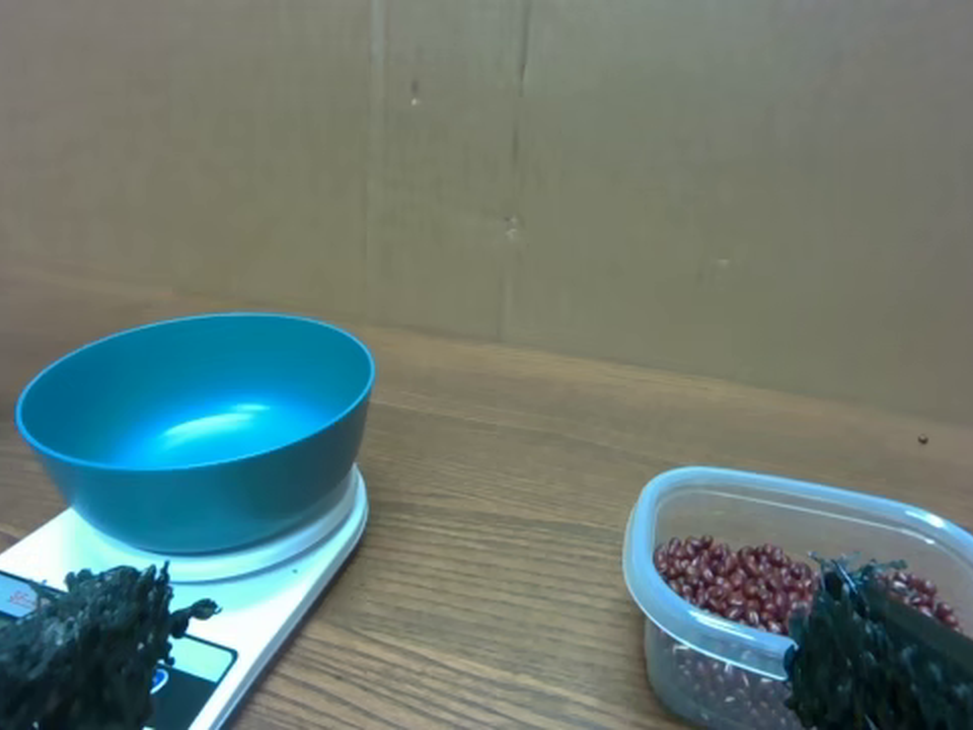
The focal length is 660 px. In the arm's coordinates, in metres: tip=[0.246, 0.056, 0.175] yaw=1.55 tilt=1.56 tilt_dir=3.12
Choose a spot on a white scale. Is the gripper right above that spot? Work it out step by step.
White scale: pixel (264, 580)
Where the gripper would land: below the image
Error right in the image ≈ -0.101 m
Error up in the image ≈ 0.170 m
Image right, in the arm's axes = (cos(yaw), sin(yaw)) = (cos(1.55), sin(1.55)) = (0.021, 1.000)
Image up, in the arm's axes = (-sin(yaw), cos(yaw)) = (-1.000, 0.021)
Move = error right · image right + error up · image up = -0.101 · (0.021, 1.000) + 0.170 · (-1.000, 0.021) = (-0.172, -0.097) m
Target = tip + move = (0.246, 0.056) + (-0.172, -0.097) = (0.074, -0.041) m
Distance to move = √((-0.172)² + (-0.097)²) = 0.197 m
Lined up (within 0.02 m)? 0.197 ≥ 0.02, so no
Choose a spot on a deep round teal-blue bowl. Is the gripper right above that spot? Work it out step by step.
Deep round teal-blue bowl: pixel (193, 422)
Where the gripper would land: below the image
Error right in the image ≈ -0.175 m
Error up in the image ≈ 0.274 m
Image right, in the arm's axes = (cos(yaw), sin(yaw)) = (cos(1.55), sin(1.55)) = (0.021, 1.000)
Image up, in the arm's axes = (-sin(yaw), cos(yaw)) = (-1.000, 0.021)
Move = error right · image right + error up · image up = -0.175 · (0.021, 1.000) + 0.274 · (-1.000, 0.021) = (-0.278, -0.169) m
Target = tip + move = (0.246, 0.056) + (-0.278, -0.169) = (-0.032, -0.113) m
Distance to move = √((-0.278)² + (-0.169)²) = 0.325 m
Lined up (within 0.02 m)? 0.325 ≥ 0.02, so no
